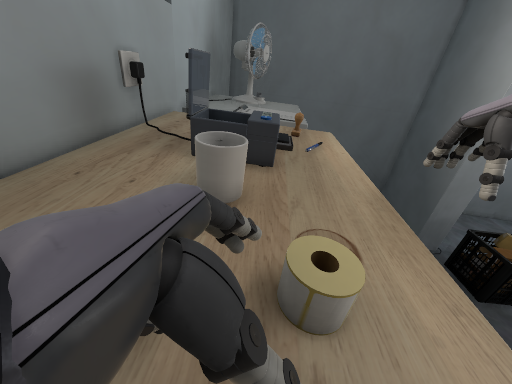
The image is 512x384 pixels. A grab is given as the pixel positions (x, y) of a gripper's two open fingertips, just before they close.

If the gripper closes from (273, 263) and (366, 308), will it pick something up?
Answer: Yes

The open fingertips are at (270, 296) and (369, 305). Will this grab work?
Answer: Yes

